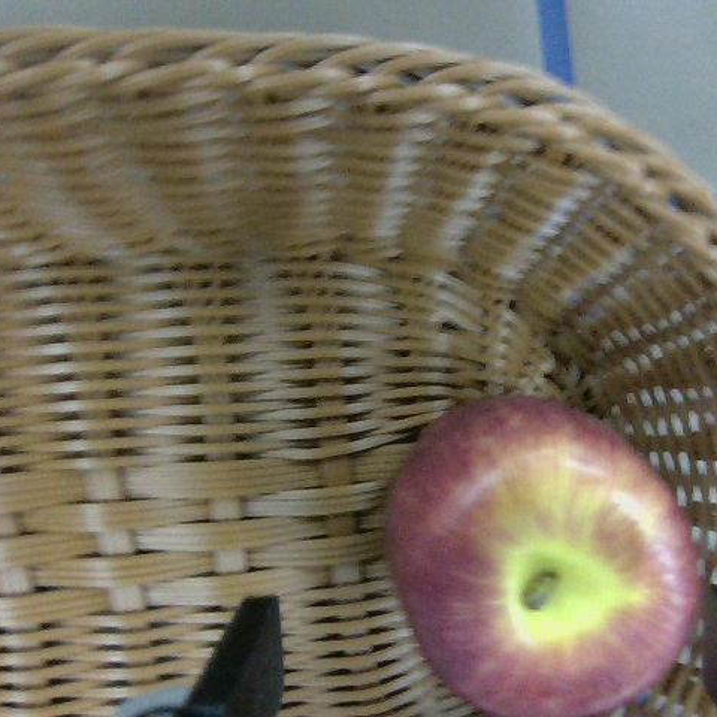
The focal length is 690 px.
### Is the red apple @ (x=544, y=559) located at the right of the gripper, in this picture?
yep

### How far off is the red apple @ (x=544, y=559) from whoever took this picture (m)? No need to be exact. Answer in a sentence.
It's roughly 0.16 m from the lens.

